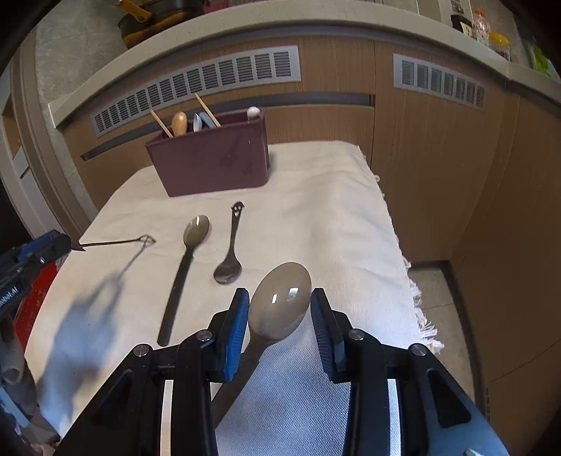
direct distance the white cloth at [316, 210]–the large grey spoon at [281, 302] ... 0.161 meters
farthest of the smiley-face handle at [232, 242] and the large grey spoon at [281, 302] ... The smiley-face handle
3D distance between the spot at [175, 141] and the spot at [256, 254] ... 0.202 meters
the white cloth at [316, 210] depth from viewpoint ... 0.256 meters
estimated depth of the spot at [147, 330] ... 0.168 meters
